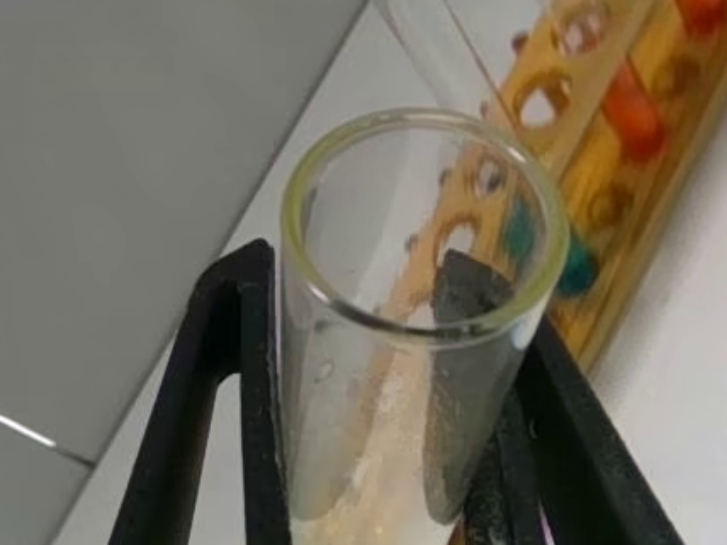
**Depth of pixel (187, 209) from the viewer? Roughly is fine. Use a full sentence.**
The range from the camera to pixel (187, 209) is 542 mm.

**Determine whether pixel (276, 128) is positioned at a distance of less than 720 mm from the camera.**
yes

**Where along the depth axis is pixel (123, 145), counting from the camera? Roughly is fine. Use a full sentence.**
From the lens, pixel (123, 145) is about 503 mm away.

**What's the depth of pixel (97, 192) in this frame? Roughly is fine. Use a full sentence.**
Pixel (97, 192) sits 499 mm from the camera.

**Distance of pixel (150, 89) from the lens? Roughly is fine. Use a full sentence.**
The camera's distance to pixel (150, 89) comes out to 506 mm.

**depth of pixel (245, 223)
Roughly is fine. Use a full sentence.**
Pixel (245, 223) is at a depth of 565 mm.

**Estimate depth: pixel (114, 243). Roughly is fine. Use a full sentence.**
The camera is separated from pixel (114, 243) by 514 mm.

